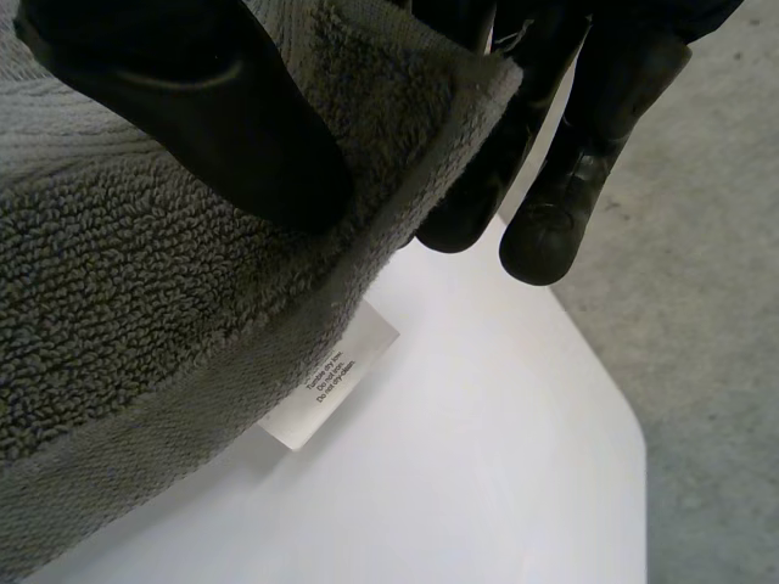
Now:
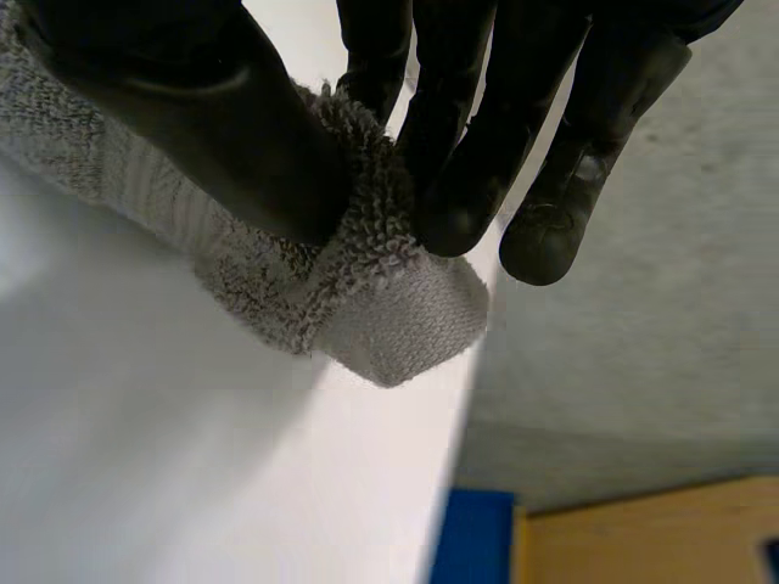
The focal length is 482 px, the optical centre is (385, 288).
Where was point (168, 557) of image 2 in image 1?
out of view
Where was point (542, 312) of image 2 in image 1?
[689, 534]
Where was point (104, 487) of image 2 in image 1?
out of view
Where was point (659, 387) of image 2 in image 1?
out of view
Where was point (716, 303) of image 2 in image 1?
out of view
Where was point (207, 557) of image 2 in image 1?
out of view
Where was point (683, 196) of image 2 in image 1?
out of view
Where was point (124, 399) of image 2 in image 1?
out of view
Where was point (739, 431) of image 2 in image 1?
out of view
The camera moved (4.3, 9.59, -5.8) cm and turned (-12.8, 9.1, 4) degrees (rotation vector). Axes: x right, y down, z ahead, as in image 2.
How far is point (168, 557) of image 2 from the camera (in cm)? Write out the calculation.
Same point in image 1: out of view, so can't triangulate
Depth by eye ~ 17.2 cm
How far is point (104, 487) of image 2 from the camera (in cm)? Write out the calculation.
Same point in image 1: out of view, so can't triangulate
Depth by eye ~ 16.1 cm
